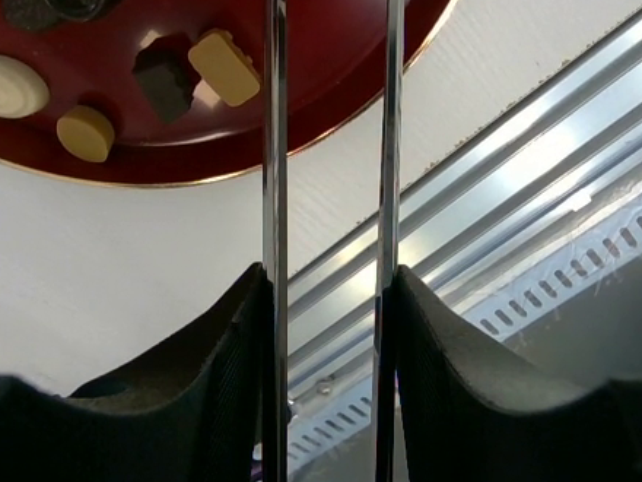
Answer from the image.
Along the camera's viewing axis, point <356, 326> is 361 mm out.
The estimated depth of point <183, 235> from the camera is 320 mm.
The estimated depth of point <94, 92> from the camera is 267 mm.
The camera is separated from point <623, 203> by 313 mm.
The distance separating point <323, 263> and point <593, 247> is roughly 158 mm.
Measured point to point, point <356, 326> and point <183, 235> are 121 mm apart.
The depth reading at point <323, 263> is 334 mm.
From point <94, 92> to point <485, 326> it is 262 mm.
